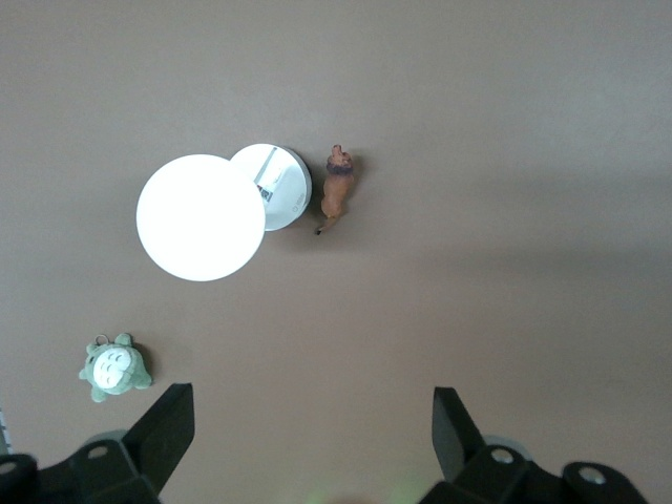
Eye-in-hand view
### Before grasping the tiny orange-brown lion statue seen at <339, 181>, should you move the gripper right? Reply YES or NO.
YES

### Robot self-check: advance 500 millimeters in gripper direction; still short of the tiny orange-brown lion statue seen at <339, 181>? Reply YES or NO.
NO

